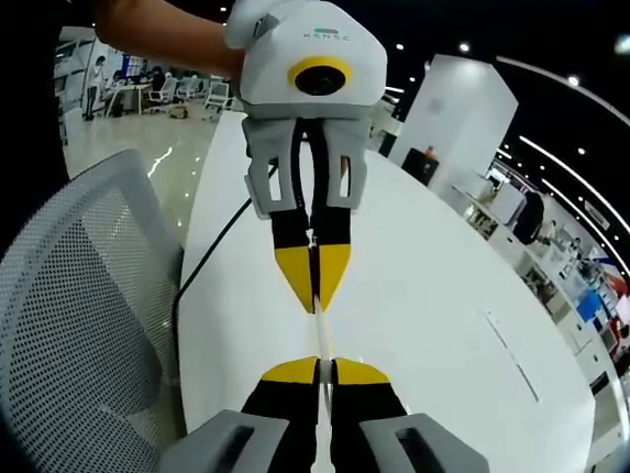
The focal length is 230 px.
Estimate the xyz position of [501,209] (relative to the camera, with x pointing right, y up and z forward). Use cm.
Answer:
(188.4, 30.0, 178.5)

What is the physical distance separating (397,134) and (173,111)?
4376 mm

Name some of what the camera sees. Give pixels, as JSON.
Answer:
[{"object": "bag", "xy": [321, 336]}, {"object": "black cable", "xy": [205, 260]}, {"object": "white mesh chair", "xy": [70, 305]}]

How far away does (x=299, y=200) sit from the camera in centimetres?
15.0

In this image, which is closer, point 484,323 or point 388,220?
point 484,323

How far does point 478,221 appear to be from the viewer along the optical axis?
231.9cm

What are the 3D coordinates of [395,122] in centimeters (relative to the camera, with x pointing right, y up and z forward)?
(121.3, 176.7, 311.9)

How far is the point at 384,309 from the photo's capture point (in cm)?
33.3

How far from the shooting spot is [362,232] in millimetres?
510

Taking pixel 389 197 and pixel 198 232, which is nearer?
pixel 198 232

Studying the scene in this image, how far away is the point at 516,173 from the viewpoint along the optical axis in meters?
3.751

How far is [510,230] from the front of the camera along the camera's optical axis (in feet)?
5.570

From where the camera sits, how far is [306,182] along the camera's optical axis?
2.135 ft

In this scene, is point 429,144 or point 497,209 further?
point 429,144

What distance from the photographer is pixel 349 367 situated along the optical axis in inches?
3.62

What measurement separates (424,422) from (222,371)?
0.200 metres

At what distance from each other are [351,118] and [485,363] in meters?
0.440

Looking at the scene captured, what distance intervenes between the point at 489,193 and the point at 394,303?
2.532 meters
